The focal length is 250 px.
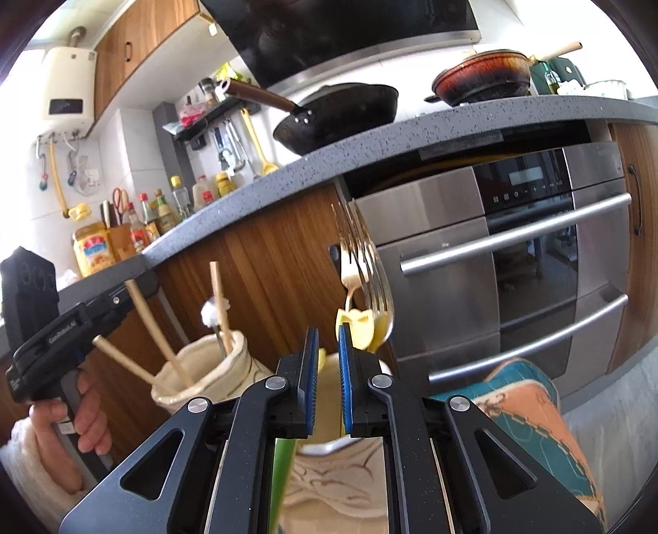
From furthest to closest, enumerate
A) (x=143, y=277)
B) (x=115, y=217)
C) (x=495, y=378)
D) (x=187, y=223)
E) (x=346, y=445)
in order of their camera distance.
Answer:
1. (x=115, y=217)
2. (x=187, y=223)
3. (x=495, y=378)
4. (x=143, y=277)
5. (x=346, y=445)

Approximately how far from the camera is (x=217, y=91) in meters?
0.74

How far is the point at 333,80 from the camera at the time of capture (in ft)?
2.50

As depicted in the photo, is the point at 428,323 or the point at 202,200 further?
the point at 202,200

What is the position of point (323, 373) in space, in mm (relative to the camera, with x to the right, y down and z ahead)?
(-4, 67, 159)

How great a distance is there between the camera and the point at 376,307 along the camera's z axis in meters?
0.15

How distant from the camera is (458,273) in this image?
1.173 ft

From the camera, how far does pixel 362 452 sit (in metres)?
0.10

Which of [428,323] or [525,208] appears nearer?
[525,208]

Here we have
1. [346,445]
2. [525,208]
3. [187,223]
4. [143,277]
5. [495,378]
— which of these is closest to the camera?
[346,445]

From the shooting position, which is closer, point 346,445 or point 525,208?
point 346,445

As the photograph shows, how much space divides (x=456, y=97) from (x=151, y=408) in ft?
3.43

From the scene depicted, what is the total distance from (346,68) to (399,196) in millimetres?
750

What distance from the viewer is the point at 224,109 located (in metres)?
0.81

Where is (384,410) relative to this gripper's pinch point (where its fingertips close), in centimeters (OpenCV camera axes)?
(1.6, 0.7, -6.0)

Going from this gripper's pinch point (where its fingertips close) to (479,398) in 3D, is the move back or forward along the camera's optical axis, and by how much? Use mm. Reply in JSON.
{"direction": "forward", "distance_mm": 61}

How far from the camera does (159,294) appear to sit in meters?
0.51

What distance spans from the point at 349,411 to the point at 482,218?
14.04 inches

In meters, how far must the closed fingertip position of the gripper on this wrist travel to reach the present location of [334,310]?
0.29

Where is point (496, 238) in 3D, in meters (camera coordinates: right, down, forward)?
(0.227, -0.044, 0.288)

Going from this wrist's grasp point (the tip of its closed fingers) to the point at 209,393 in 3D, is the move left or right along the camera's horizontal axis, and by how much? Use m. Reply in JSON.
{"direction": "left", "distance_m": 0.069}

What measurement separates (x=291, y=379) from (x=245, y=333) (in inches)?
17.46

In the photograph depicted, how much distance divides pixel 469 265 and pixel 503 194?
12.6cm

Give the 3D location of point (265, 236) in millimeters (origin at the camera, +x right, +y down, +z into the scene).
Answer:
(-105, -58, 405)

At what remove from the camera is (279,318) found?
454 millimetres

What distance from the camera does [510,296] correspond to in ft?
1.14

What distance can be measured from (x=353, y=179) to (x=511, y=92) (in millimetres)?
507
